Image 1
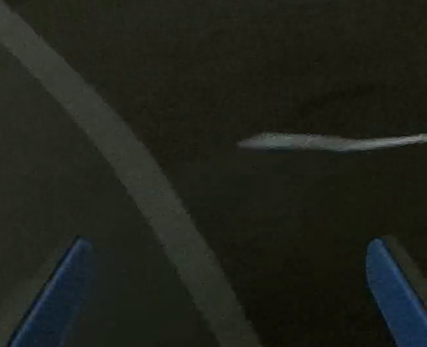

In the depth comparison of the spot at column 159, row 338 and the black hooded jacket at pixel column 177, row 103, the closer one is the spot at column 159, row 338.
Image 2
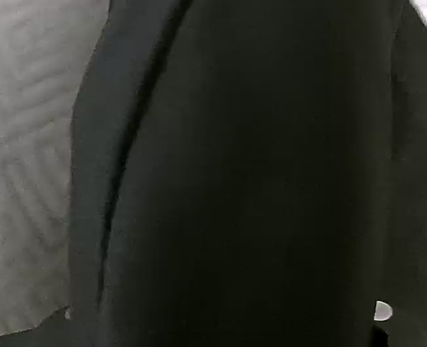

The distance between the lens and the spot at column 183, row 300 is 2.6 in.
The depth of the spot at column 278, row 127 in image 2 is 2.8 in.
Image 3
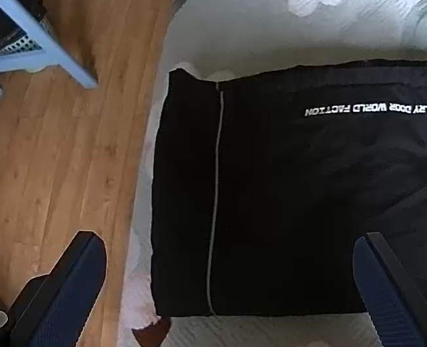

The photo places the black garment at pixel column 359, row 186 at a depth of 17.4 in.
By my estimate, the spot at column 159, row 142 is 20.2 in from the camera.
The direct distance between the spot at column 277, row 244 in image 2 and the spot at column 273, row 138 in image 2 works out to 0.7 in.
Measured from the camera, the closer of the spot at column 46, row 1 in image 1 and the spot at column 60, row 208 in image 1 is the spot at column 60, row 208 in image 1.
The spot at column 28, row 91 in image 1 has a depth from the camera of 7.9 in.
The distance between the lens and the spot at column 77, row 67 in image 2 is 6.2 in.
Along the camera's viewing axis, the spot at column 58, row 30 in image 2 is 5.9 in out.
